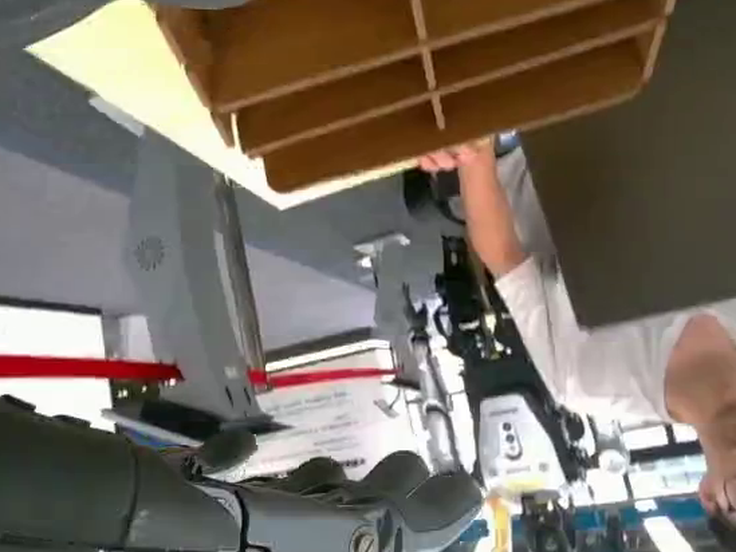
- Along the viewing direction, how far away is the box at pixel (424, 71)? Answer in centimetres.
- approximately 27.7 centimetres
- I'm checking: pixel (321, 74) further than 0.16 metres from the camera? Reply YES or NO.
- YES
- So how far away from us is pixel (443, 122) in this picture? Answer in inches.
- approximately 11.6 inches
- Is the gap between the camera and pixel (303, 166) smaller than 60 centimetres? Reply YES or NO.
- YES
